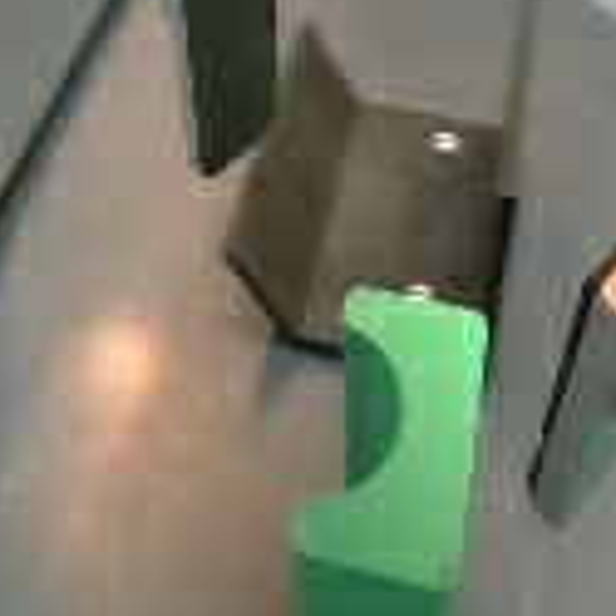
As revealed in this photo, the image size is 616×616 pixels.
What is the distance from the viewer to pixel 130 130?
1.308 ft

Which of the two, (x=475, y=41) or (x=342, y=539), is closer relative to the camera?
(x=342, y=539)

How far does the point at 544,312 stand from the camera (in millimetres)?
326

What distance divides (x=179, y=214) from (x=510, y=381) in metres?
0.16

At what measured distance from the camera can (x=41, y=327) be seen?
1.087 ft

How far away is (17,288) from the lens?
343mm

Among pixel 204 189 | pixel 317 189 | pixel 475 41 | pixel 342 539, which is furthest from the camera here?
pixel 475 41

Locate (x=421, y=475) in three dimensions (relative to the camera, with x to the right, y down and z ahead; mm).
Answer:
(25, 28, 167)

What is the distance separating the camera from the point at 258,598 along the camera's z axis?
10.31 inches

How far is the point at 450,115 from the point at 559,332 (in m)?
0.11

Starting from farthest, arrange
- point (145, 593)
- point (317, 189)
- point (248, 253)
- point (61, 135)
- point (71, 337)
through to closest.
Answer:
point (61, 135) > point (317, 189) > point (71, 337) > point (248, 253) > point (145, 593)

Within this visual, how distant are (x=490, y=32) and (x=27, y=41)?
0.24 m

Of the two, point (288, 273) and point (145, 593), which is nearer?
point (145, 593)

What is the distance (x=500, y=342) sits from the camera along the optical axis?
31.9cm

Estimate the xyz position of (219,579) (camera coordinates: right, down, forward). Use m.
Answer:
(-0.031, 0.072, 0.266)

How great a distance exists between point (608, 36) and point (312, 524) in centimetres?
34.4

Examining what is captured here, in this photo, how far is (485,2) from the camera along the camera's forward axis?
44.7 centimetres

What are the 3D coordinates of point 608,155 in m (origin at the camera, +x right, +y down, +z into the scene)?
(0.146, -0.055, 0.378)

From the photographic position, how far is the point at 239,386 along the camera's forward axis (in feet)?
1.02

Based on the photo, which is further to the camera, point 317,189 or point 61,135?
point 61,135

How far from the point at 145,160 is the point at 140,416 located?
11.8 cm

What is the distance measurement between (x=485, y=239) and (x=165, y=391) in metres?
0.14

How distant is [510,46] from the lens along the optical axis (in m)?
0.43
